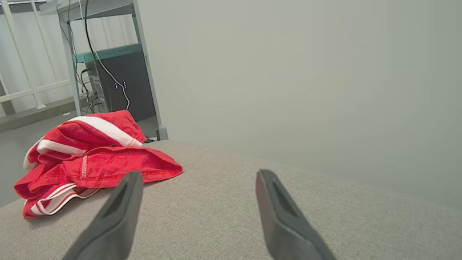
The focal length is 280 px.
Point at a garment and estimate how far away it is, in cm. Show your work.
Pixel: (85, 154)
Opposite edges: (79, 117), (101, 188)
Apparent span = √((101 − 79)² + (188 − 117)²) = 74 px
Actual span ≈ 11.8 cm
Distance = focal length × actual span ÷ apparent span = 280 × 11.8 ÷ 74 = 44.6 cm
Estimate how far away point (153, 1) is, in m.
0.896
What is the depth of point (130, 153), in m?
0.439
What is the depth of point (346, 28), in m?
0.544
